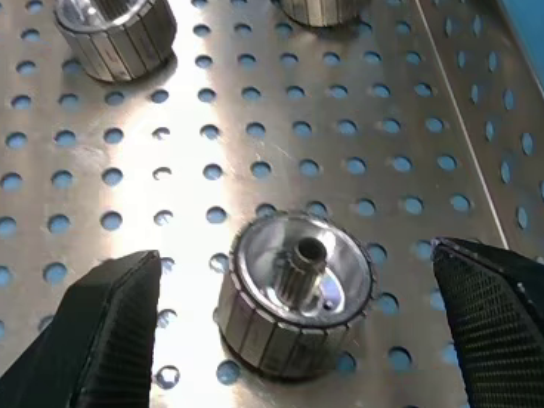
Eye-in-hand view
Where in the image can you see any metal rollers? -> 294,294
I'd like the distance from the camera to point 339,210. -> Roughly 179 mm.
